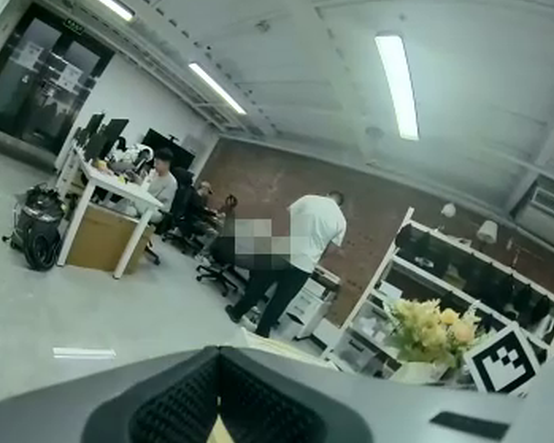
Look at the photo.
- point column 389, row 35 distance from viewpoint: 1.4 m
- point column 340, row 265/point column 364, row 356 closer to camera: point column 364, row 356
- nearest pick (point column 186, row 231, point column 334, row 331): point column 334, row 331
- point column 57, row 269 camera distance: 1.2 m
- Distance (point column 364, row 356, point column 186, row 231): 3.1 m
